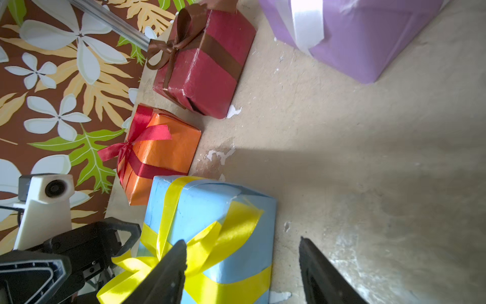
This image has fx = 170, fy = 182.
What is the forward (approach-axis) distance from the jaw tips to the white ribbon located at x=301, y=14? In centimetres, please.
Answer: 8.2 centimetres.
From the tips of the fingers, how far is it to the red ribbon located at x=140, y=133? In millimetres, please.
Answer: 245 millimetres.
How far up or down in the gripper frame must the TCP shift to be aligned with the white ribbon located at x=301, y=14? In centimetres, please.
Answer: 11.4 centimetres up.
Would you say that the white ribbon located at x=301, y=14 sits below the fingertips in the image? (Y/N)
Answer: N.
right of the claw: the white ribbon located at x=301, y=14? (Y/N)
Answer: Y.
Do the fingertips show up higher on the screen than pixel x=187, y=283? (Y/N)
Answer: Y.
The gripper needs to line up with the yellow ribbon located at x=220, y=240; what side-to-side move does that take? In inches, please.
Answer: 0.6 inches left.
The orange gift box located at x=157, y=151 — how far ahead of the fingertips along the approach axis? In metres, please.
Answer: 0.166 metres.
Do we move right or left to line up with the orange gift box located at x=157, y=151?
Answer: Left.
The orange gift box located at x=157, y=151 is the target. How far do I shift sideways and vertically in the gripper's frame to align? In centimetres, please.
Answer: 12.8 centimetres left and 2.6 centimetres down.
